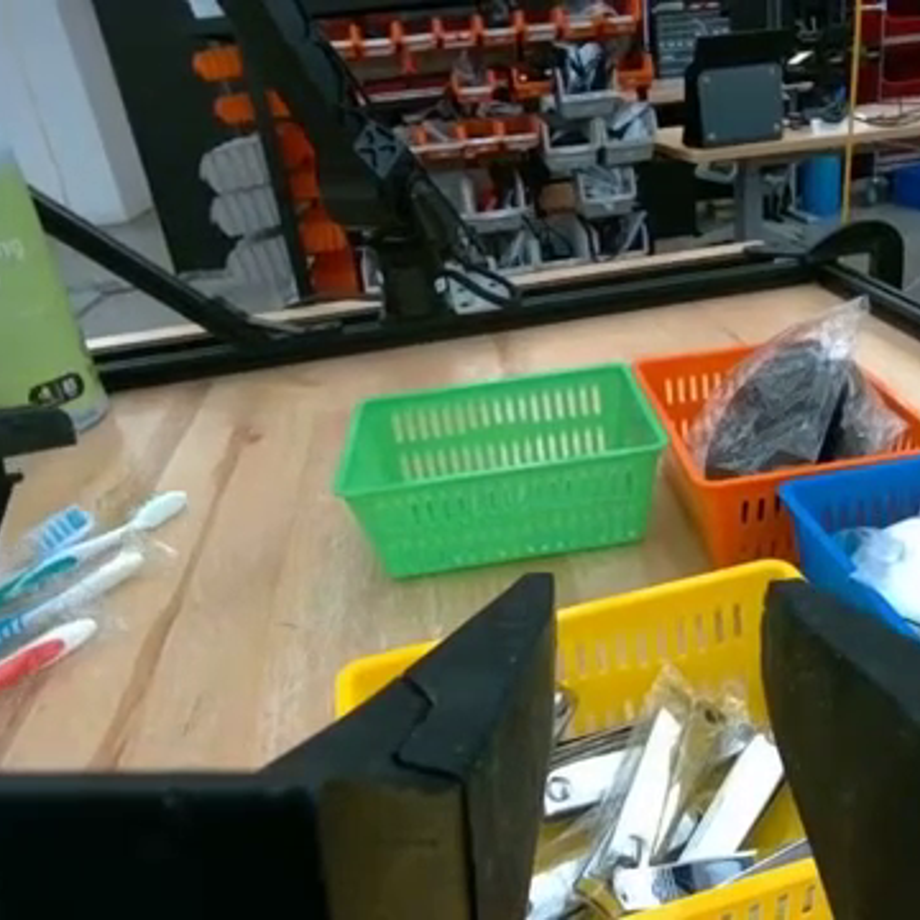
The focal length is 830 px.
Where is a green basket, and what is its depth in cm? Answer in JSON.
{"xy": [555, 474], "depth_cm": 37.9}
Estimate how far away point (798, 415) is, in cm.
36.8
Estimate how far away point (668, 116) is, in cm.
270.9
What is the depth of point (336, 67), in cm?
60.8
